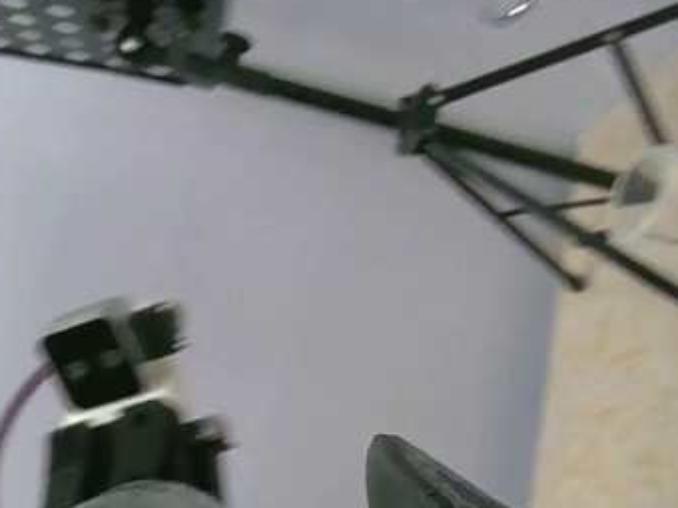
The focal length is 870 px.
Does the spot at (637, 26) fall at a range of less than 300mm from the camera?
No.
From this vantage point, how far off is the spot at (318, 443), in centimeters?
96.3
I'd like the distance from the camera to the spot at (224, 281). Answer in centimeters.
100.4
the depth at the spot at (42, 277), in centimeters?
94.9
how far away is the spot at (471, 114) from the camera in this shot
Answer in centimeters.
112.2
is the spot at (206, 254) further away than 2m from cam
No.
